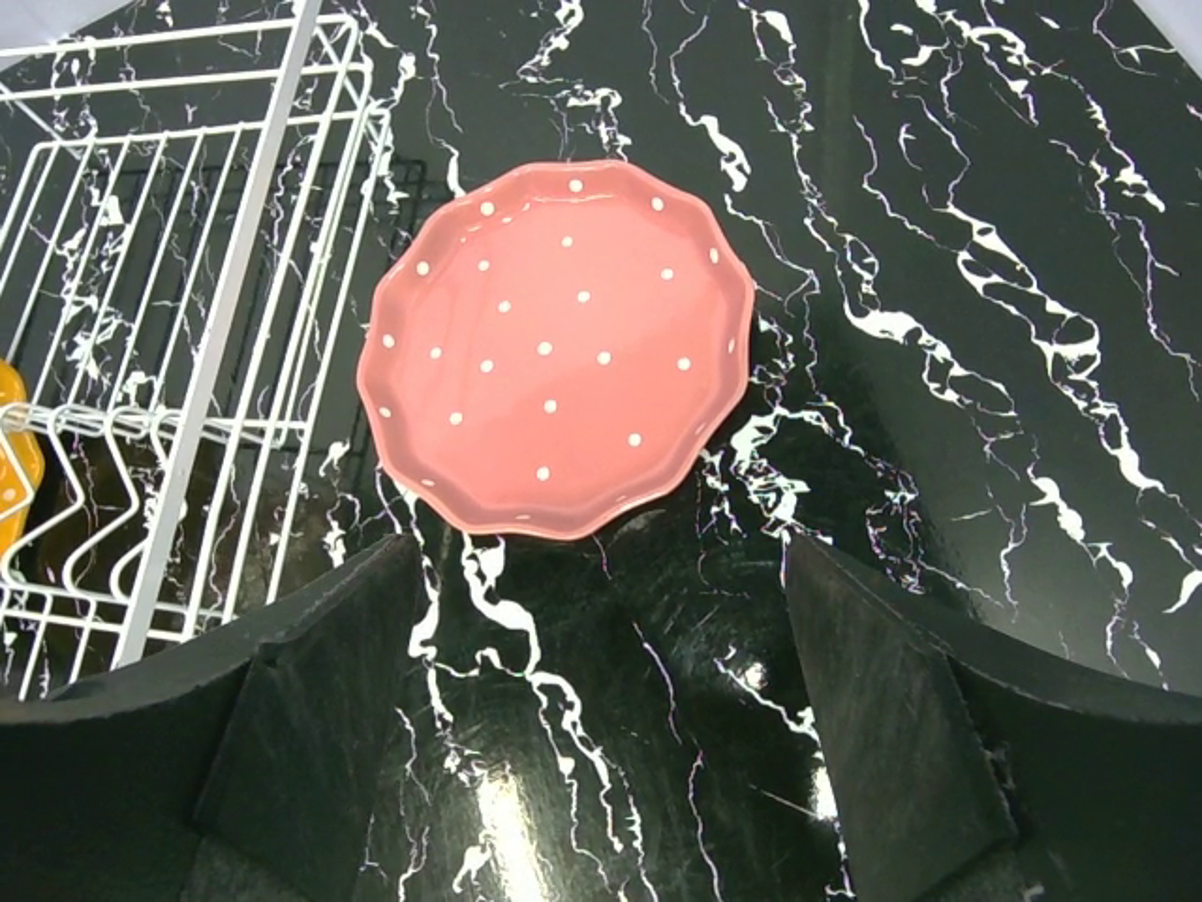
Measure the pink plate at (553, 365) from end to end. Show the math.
Real span ≈ 19.0 cm
Opposite edges: (434, 505), (678, 192)
Apparent span = √((678 - 434)² + (505 - 192)²) = 397 px
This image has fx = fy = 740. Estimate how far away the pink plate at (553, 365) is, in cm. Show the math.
Distance from the camera = focal length × real span / apparent span = 740 × 19.0 / 397 = 35.4 cm
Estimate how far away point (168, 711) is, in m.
0.066
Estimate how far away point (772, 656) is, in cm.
31.2
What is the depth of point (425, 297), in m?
0.388
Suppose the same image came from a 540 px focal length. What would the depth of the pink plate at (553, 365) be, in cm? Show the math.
Distance from the camera = focal length × real span / apparent span = 540 × 19.0 / 397 = 25.8 cm
